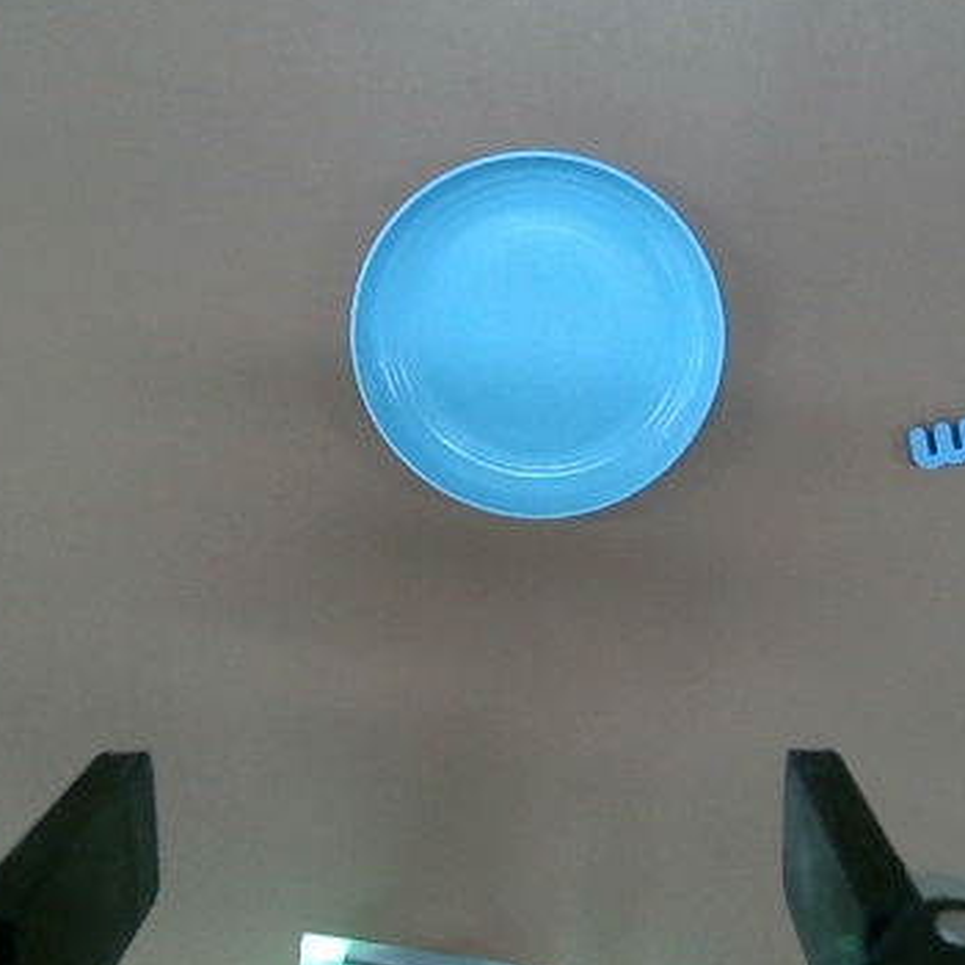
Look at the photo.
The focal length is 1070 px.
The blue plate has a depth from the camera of 58.5 cm.
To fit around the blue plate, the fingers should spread 19.7 cm.
